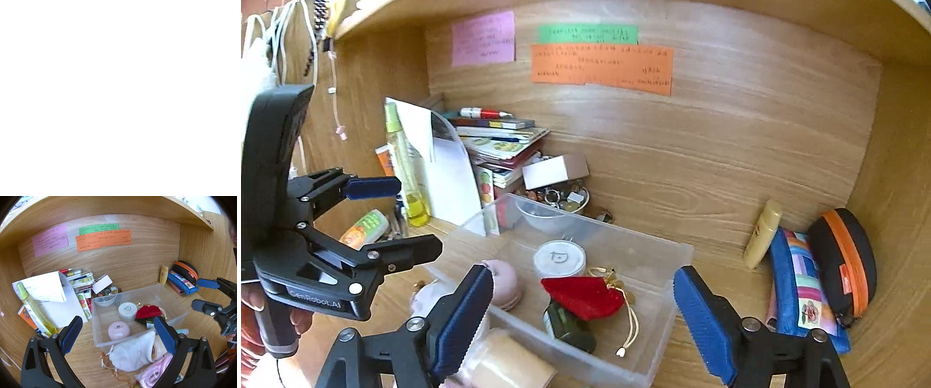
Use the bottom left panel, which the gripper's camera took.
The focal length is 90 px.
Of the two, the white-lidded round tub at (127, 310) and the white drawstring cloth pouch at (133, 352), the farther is the white-lidded round tub.
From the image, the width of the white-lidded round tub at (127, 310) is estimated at 60 millimeters.
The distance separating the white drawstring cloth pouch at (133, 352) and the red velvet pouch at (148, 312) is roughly 148 millimeters.
